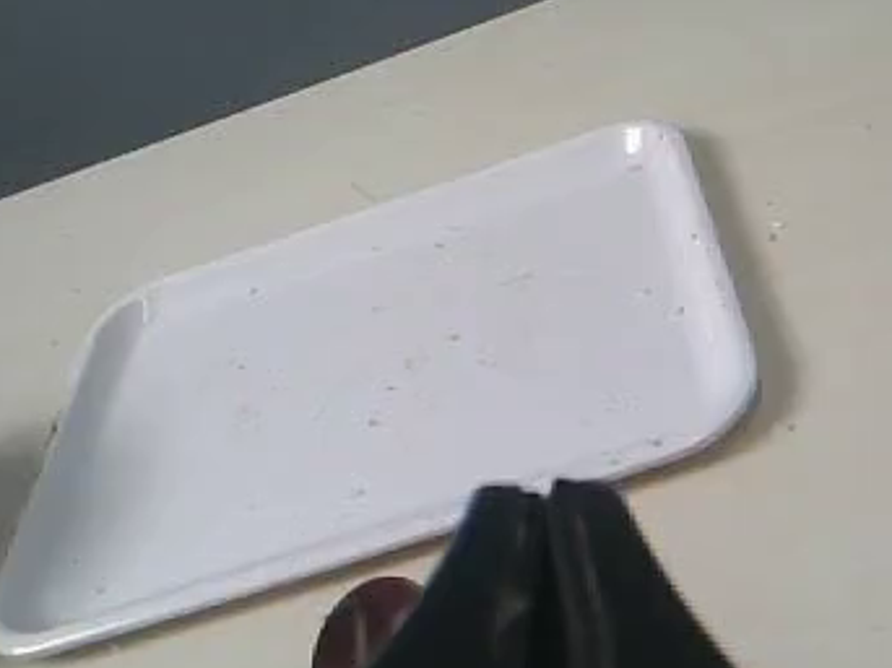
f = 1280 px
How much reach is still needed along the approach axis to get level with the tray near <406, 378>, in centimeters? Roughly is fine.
Roughly 30 centimeters ahead of the tips.
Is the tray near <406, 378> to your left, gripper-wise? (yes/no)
yes
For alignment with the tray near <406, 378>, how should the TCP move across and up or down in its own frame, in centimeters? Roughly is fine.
It's 5 centimeters left and 13 centimeters down in the gripper's frame.
